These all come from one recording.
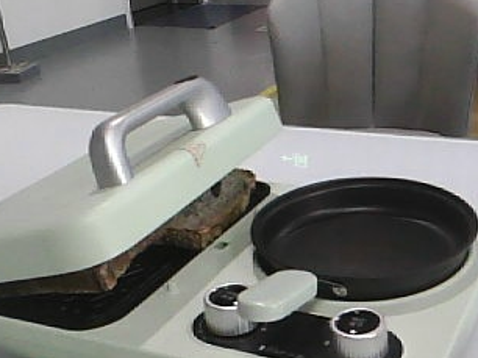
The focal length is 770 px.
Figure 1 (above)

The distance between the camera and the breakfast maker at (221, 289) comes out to 47.5 cm.
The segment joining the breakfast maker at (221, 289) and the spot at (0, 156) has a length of 59.6 cm.
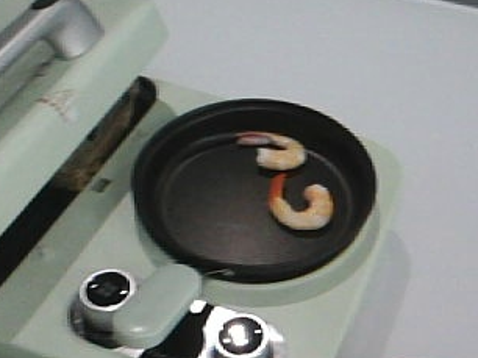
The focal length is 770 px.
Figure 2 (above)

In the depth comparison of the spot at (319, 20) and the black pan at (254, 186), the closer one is the black pan at (254, 186).
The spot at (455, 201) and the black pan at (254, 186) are 18.0 cm apart.
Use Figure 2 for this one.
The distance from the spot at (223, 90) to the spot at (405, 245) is 24.0 cm.
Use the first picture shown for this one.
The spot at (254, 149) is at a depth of 59.6 cm.
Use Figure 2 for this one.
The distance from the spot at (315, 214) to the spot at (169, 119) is 14.8 cm.
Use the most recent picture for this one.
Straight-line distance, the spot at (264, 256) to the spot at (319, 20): 38.1 cm.
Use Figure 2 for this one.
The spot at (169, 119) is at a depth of 59.7 cm.
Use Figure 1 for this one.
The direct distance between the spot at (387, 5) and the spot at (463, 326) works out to 143.2 cm.
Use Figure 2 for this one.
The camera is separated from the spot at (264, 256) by 49.7 cm.
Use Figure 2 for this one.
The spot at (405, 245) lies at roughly 58.1 cm from the camera.
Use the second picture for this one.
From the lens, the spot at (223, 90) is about 72.3 cm away.
